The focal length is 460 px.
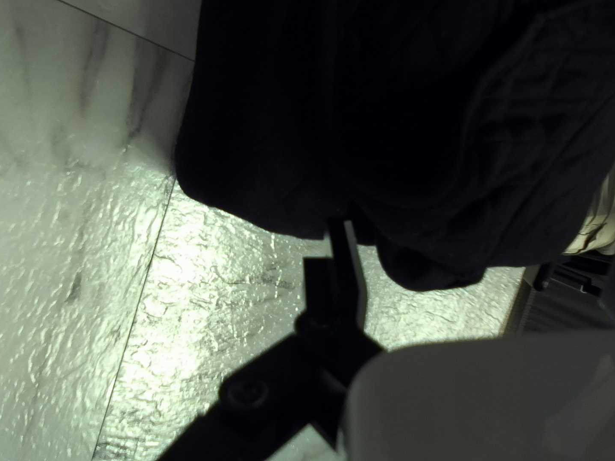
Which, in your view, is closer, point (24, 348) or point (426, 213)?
point (426, 213)

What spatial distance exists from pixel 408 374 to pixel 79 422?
19.8cm

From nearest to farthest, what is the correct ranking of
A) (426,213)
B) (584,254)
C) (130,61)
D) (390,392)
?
1. (390,392)
2. (426,213)
3. (130,61)
4. (584,254)

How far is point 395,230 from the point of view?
16.5cm

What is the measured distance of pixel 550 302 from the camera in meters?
1.93

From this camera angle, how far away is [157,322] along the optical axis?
8.69 inches

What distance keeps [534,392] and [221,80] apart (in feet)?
0.48

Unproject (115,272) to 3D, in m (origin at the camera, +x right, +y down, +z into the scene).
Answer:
(-0.086, 0.019, 0.202)

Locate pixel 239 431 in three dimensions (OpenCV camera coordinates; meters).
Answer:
(-0.013, 0.038, 0.086)

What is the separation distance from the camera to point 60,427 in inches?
8.12

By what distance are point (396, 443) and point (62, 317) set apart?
0.582 ft

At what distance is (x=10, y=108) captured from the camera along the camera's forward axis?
0.541 feet

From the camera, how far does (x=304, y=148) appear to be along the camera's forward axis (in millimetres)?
167

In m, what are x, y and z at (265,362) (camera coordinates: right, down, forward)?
(-0.009, 0.028, 0.098)

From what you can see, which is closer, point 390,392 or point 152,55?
point 390,392

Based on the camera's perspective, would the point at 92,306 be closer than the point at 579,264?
Yes

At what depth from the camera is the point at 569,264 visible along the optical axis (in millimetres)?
1295

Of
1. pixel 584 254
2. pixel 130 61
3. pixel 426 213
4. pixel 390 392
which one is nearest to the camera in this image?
pixel 390 392

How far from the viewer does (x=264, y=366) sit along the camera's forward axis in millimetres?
97

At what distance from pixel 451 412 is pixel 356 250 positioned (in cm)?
6.2

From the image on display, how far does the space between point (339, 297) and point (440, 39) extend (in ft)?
0.32

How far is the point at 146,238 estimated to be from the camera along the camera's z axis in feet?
0.68

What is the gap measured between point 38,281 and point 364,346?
15.3 cm
